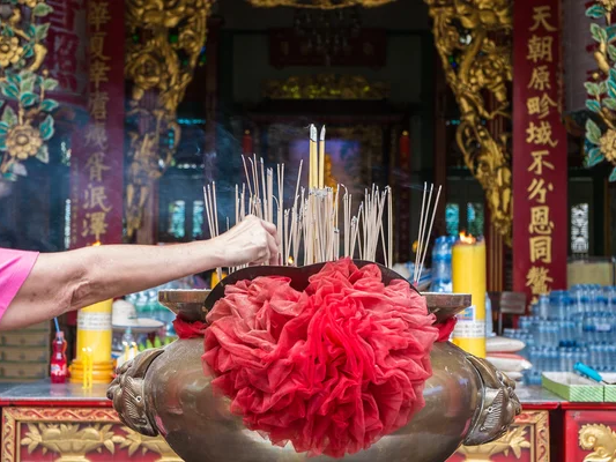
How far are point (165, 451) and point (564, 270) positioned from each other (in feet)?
7.64

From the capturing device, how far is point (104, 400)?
1999mm

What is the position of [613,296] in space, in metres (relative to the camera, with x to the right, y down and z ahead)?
(0.95, 0.20, 2.71)

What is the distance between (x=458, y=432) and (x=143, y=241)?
4327mm

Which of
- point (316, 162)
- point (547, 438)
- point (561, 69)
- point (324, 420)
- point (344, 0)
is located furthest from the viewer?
point (344, 0)

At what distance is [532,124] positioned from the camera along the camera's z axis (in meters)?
3.84

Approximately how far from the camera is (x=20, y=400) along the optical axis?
6.49 ft

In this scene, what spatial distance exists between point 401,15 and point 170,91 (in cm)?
277

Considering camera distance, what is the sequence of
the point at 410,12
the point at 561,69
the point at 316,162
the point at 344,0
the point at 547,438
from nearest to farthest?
1. the point at 316,162
2. the point at 547,438
3. the point at 561,69
4. the point at 344,0
5. the point at 410,12

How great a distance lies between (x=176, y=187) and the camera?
709cm

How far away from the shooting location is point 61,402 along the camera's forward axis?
6.54 ft

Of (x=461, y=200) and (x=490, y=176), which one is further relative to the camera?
(x=461, y=200)

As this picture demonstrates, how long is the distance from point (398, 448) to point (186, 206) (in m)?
6.50

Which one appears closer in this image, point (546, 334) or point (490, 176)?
point (546, 334)

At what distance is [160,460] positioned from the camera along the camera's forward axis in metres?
2.01

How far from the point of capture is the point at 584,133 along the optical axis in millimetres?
3538

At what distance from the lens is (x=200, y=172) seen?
7094 mm

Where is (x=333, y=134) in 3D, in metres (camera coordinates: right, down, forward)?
(0.20, -0.76, 6.84)

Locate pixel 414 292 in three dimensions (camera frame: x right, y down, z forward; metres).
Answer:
(0.11, 0.06, 0.86)

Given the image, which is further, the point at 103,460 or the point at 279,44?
the point at 279,44

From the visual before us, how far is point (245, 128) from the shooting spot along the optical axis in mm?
6631

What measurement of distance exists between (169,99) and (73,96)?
35.1 inches

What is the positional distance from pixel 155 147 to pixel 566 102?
213cm
